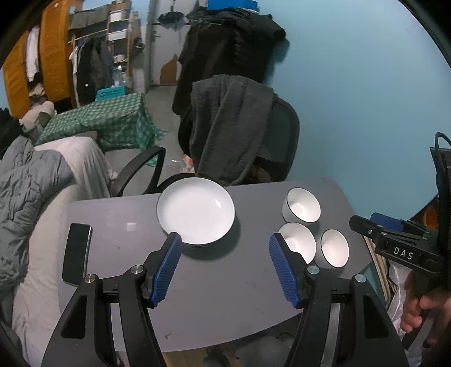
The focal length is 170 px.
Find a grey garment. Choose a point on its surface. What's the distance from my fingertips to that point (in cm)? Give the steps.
Where the fingertips would meet: at (223, 235), depth ≈ 13.1 cm
Grey garment: at (230, 107), depth ≈ 49.1 cm
Forward = object depth − fingertip depth = 49.1 − 13.1 = 36.0 cm
Right of the fingertips ≈ 2.2 cm
Down from the fingertips ≈ -28.9 cm
Total distance = √(forward² + right² + down²) = √(36.0² + 2.2² + (-28.9)²) = 46.2 cm
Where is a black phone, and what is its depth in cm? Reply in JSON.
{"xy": [79, 237], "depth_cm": 27.5}
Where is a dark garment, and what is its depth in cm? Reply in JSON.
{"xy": [232, 41], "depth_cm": 62.2}
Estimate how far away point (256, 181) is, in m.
0.641
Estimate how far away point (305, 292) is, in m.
0.061
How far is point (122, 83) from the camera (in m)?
1.299
